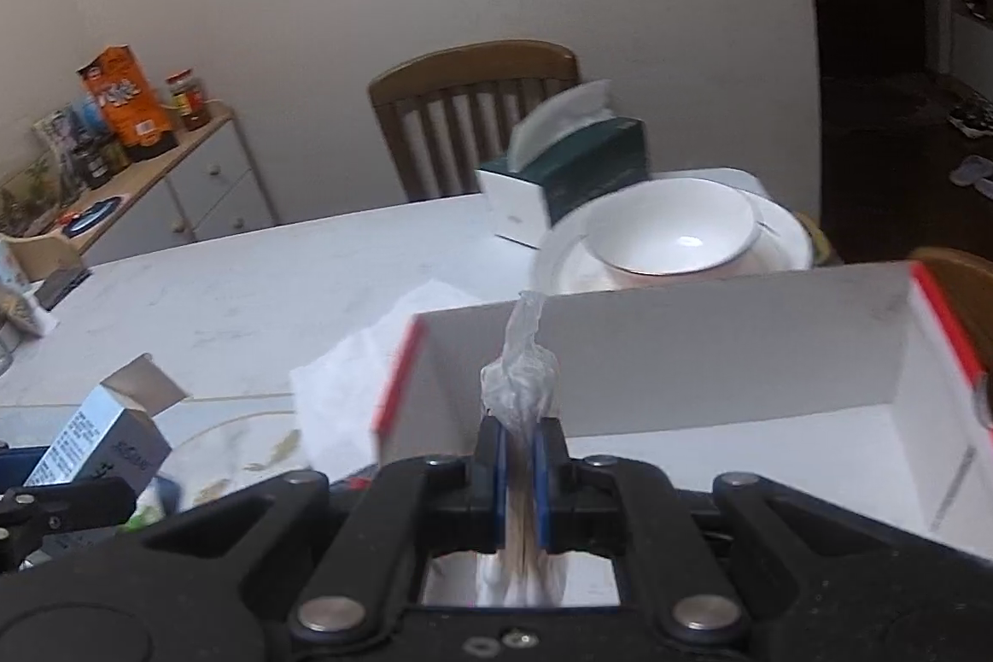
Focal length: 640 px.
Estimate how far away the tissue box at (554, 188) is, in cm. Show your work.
Physical span ≈ 16.1 cm
Edges: (490, 211), (646, 155)
Span in pixels = √((646 - 490)² + (211 - 155)²) = 166 px
Distance = focal length × physical span / span in pixels = 640 × 16.1 / 166 = 62.1 cm
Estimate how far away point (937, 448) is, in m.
0.27
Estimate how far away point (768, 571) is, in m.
0.07
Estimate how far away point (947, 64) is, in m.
2.37
